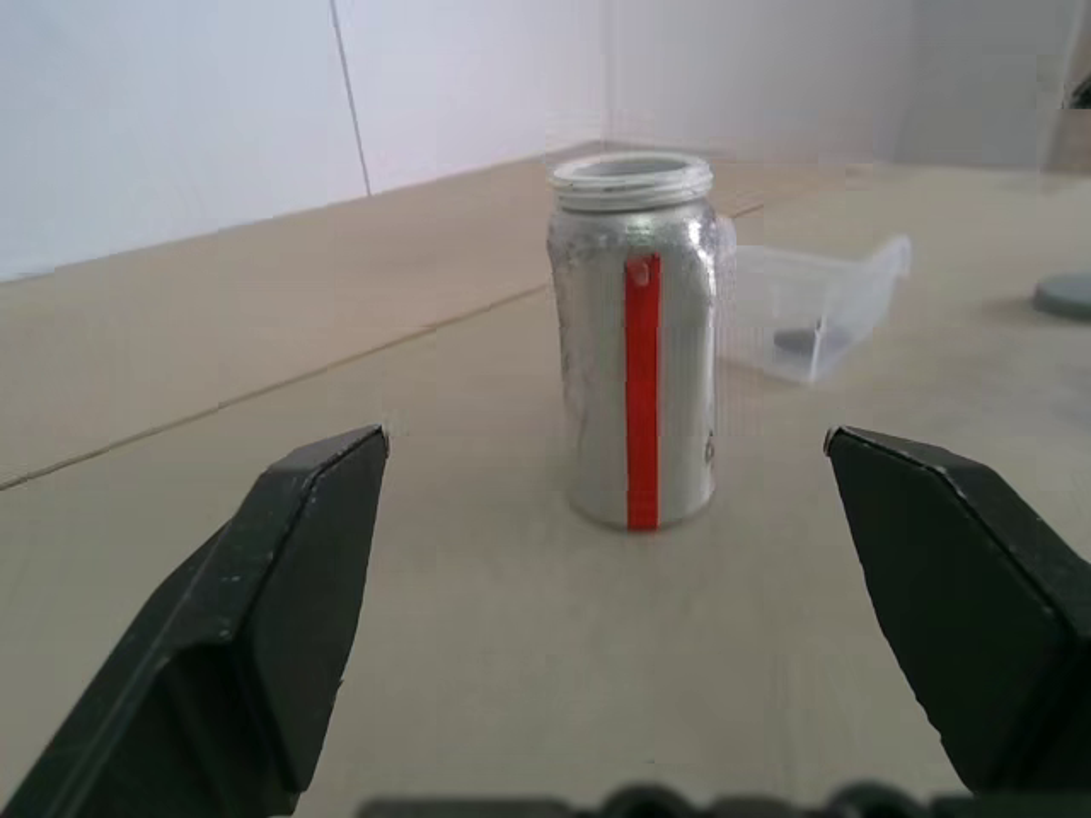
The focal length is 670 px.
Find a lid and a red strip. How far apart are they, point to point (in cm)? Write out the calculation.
Lid: pixel (631, 179), depth ≈ 17.4 cm
Red strip: pixel (641, 271), depth ≈ 17.6 cm
Difference in the image plane ≈ 2.4 cm
Depth difference = 17.6 - 17.4 = 0.2 cm
Distance = √(difference in the image plane² + depth difference²) = √(2.4² + 0.2²) = 2.4 cm
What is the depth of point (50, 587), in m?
0.209
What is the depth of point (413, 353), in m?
0.350
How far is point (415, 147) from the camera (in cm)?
77.5
